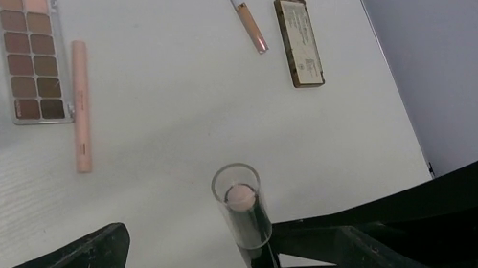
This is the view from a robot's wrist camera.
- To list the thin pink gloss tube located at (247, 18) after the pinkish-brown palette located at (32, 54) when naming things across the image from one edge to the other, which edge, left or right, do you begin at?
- Left
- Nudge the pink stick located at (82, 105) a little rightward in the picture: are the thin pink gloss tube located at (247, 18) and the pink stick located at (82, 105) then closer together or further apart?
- Closer together
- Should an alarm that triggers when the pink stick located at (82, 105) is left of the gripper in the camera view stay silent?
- No
